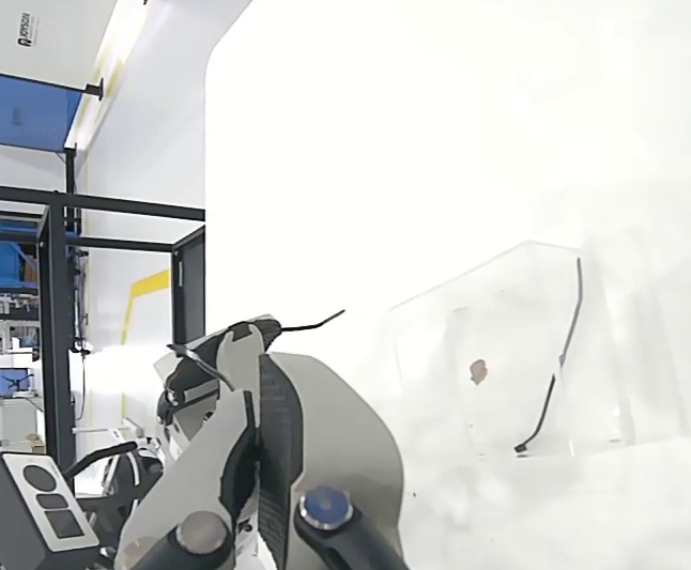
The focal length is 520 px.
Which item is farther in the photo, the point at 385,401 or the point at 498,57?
the point at 385,401

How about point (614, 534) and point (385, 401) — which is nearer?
point (614, 534)

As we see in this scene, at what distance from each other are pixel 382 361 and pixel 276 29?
1.147 feet

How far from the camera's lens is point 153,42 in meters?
2.680

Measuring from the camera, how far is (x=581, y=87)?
0.268 meters

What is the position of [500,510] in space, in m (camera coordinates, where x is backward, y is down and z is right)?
(-0.282, 0.126, 0.085)

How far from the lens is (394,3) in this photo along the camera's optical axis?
38.4 centimetres

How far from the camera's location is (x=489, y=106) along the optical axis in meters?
0.311

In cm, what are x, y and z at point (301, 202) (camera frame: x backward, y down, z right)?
(-46.8, -6.8, -4.1)

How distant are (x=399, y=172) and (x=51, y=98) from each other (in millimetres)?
3660

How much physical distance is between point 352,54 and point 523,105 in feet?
0.577

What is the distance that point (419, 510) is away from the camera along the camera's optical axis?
1.079ft

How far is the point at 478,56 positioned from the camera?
0.319 meters

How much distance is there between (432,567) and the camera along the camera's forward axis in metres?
0.316

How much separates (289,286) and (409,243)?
156 mm

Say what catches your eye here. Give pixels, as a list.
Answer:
- spare tie (552, 399)
- clear plastic box (513, 301)

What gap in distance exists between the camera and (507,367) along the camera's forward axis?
0.288m

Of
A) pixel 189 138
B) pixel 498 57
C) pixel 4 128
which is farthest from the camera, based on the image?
pixel 4 128
